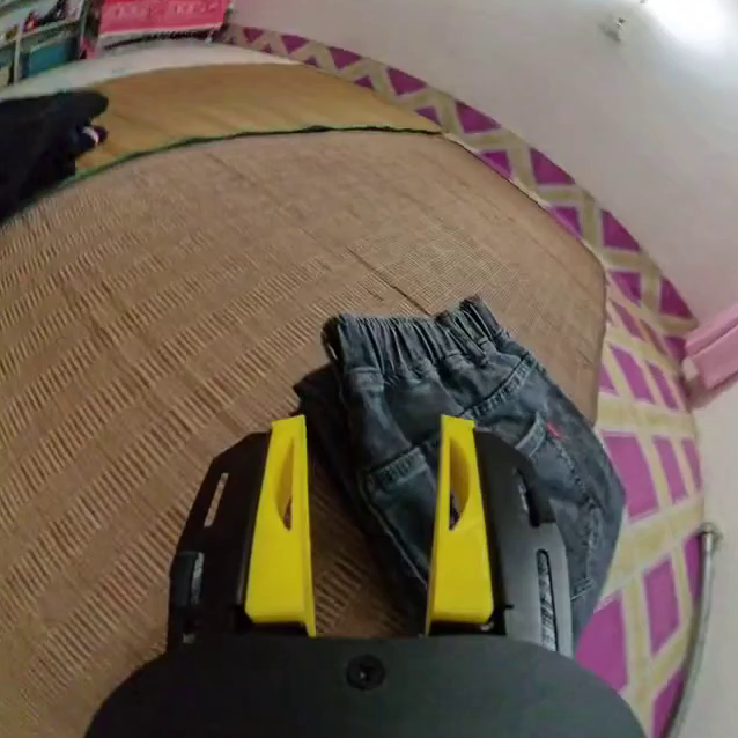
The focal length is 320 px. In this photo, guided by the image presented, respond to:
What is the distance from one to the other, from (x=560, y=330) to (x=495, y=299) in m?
0.169

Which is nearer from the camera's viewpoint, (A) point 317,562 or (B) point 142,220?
(A) point 317,562

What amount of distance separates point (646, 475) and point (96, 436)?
0.724 m

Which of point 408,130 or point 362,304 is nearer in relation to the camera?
point 362,304

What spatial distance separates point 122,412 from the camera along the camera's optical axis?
179 millimetres

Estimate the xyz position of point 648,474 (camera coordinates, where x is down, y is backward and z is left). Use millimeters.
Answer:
(169, -433, -501)

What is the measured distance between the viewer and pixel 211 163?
0.397 metres

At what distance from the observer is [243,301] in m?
0.274

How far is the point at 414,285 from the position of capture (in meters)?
0.401

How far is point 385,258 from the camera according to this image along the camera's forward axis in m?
0.410

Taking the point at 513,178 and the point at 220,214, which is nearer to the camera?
the point at 220,214

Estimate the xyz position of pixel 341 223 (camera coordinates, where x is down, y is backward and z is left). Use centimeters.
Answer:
(-19.4, -41.8, 3.6)

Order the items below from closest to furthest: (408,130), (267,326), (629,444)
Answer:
(267,326) < (629,444) < (408,130)

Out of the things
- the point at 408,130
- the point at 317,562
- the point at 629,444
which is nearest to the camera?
the point at 317,562

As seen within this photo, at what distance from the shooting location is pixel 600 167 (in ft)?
3.635

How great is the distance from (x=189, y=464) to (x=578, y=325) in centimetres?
71.8

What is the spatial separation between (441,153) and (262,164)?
0.799 meters

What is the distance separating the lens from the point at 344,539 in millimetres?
188

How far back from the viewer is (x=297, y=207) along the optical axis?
40.1 centimetres

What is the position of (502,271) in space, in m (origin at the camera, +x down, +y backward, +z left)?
(-0.184, -0.563, -0.241)

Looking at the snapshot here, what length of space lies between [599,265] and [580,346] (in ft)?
3.034

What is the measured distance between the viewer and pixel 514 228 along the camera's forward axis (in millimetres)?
788

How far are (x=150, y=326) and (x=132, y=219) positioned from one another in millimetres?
164
